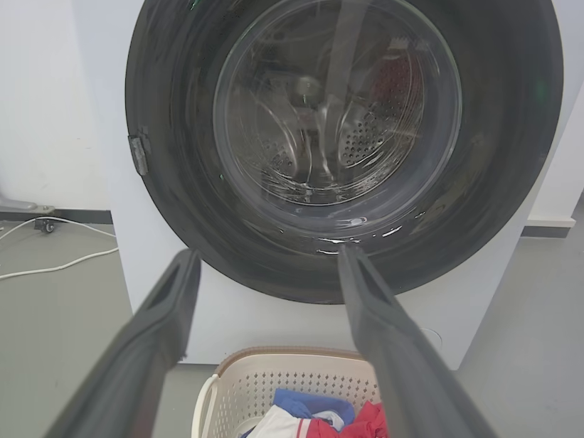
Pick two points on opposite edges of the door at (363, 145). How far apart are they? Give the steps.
Physical span ≈ 48.3 cm
Edges: (129, 145), (550, 145)
Apparent span = 550 − 129 = 421 px
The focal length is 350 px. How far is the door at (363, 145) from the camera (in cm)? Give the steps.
Depth = focal length × physical span ÷ apparent span = 350 × 48.3 ÷ 421 = 40.2 cm
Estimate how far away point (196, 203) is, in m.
0.454
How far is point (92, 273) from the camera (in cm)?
94.0
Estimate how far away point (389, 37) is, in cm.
40.8
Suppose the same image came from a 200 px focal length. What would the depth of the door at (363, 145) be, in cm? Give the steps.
Depth = focal length × physical span ÷ apparent span = 200 × 48.3 ÷ 421 = 22.9 cm
